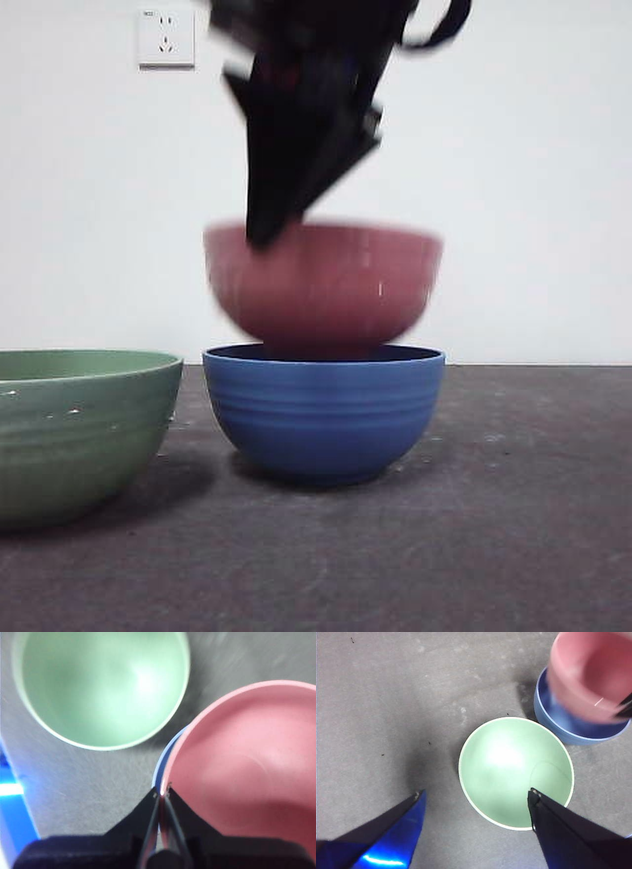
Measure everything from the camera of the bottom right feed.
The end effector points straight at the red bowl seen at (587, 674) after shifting eighteen centimetres right and six centimetres up.
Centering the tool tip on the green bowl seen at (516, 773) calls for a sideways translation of six centimetres right.
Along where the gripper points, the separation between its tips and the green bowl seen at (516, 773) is twenty-one centimetres.
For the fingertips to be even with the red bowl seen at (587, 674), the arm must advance twenty-eight centimetres.
